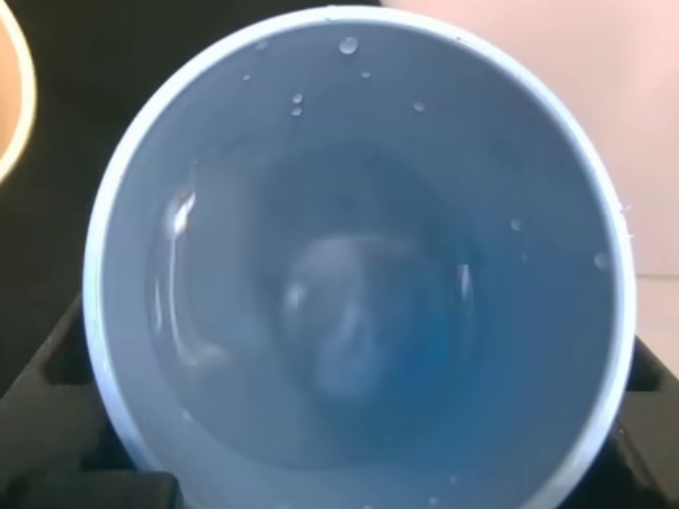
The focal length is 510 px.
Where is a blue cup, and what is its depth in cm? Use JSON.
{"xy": [358, 284], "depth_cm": 12.5}
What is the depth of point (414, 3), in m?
0.372
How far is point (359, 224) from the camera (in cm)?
12.3
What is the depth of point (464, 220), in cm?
10.9
